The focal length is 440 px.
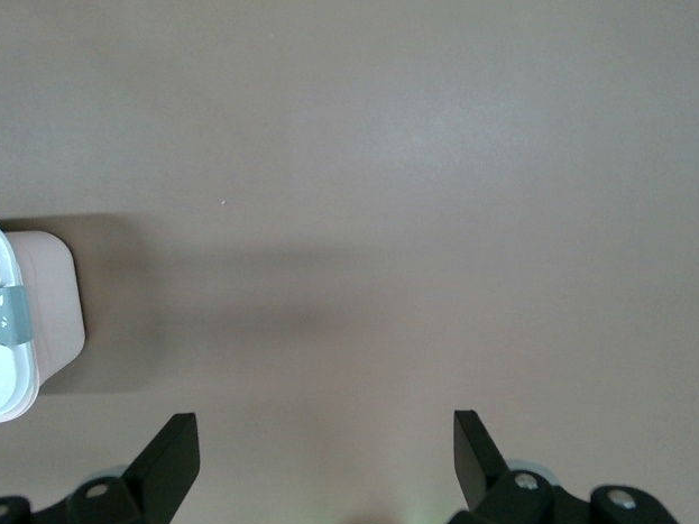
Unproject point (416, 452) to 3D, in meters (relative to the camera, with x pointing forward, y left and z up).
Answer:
(0.656, -0.102, -0.290)

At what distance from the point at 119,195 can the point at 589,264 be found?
658mm

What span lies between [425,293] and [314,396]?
22.6cm

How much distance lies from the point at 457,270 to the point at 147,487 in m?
0.530

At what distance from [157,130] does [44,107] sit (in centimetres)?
15.6

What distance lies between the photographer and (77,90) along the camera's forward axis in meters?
0.579

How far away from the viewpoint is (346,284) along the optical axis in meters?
0.613

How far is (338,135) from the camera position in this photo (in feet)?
1.890

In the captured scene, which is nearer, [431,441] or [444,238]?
[444,238]

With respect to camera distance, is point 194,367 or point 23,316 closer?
point 23,316

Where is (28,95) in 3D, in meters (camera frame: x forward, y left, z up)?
(0.583, 0.431, 0.223)

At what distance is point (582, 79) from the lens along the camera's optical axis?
0.549 metres

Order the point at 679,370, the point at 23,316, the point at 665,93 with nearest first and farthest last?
the point at 23,316 → the point at 665,93 → the point at 679,370

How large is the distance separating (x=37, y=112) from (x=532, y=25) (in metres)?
0.662

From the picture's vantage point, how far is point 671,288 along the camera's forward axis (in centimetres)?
59.3

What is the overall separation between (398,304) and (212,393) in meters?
0.310

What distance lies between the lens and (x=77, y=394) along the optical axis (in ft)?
2.177

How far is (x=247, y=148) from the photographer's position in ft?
1.917

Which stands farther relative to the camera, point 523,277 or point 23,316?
point 523,277

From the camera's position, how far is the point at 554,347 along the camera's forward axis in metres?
0.616

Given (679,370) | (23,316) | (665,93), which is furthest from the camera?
(679,370)

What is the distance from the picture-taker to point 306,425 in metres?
0.656

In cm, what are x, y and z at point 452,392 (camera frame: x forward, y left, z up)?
(63.6, -15.2, -19.2)
